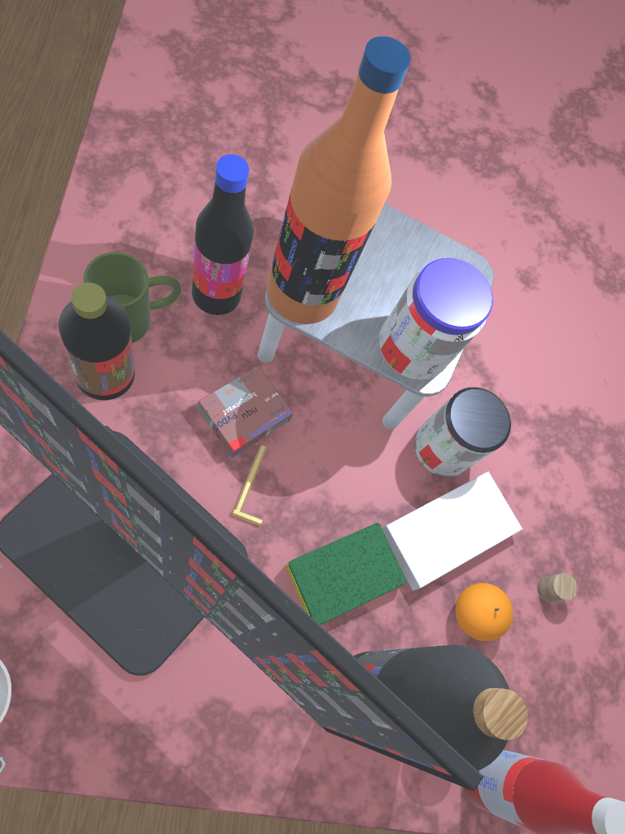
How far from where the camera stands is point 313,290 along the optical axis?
0.64 metres

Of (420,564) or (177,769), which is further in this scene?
(420,564)

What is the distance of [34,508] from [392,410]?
400 millimetres

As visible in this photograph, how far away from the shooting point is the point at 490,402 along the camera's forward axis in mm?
745

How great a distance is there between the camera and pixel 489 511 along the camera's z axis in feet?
2.60

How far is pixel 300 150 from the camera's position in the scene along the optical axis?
3.106ft

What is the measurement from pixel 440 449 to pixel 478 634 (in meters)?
0.20

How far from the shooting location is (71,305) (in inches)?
25.86

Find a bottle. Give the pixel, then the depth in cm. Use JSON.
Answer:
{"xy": [544, 797], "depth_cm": 57.5}

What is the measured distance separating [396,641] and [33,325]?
538mm

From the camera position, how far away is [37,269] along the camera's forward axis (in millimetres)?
1544

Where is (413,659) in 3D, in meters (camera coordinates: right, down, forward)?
(0.077, 0.185, 0.530)

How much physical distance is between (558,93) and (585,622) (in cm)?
79.5

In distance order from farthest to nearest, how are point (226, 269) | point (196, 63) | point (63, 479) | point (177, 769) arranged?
point (196, 63) → point (226, 269) → point (177, 769) → point (63, 479)

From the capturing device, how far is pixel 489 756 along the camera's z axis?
19.12 inches

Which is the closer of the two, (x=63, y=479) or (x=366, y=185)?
(x=366, y=185)

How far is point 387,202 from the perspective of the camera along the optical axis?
94.6cm

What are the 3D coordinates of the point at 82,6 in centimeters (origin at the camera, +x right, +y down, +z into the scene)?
(-60.1, -107.1, 181.4)

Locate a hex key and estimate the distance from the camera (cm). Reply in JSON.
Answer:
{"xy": [247, 488], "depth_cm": 76.8}
